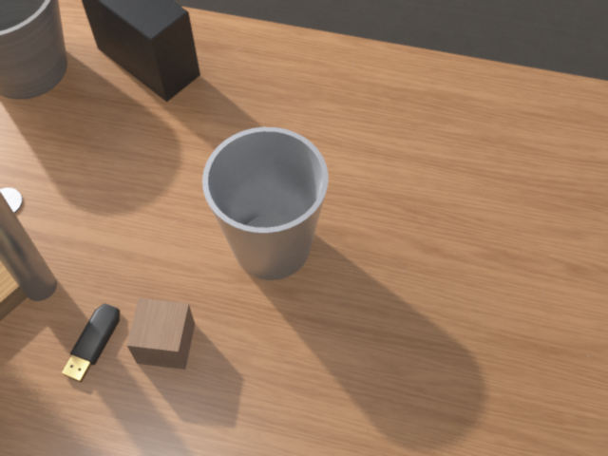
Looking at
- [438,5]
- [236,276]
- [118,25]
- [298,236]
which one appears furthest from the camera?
[438,5]

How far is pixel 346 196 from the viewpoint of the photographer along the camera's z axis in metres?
0.532

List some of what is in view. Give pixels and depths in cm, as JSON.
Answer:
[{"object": "cube", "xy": [161, 333], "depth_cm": 45.5}, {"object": "cup", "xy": [267, 197], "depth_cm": 50.8}]

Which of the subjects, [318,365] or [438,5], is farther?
[438,5]

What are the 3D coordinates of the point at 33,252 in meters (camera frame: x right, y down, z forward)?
(-0.153, 0.014, 0.462)

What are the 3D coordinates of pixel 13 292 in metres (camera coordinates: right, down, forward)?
(-0.173, 0.038, 0.484)

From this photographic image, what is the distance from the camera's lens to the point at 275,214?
521 mm

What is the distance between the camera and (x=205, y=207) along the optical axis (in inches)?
20.83

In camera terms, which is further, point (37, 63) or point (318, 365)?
point (37, 63)

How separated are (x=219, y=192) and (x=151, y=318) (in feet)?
0.268

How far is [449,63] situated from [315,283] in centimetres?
20.1

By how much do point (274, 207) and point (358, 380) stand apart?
122mm

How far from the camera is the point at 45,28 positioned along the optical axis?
1.729 feet

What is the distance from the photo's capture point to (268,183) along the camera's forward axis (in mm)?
498

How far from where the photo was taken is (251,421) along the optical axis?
1.507ft

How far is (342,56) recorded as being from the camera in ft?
1.938

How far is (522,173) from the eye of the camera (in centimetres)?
53.9

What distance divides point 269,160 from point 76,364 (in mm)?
163
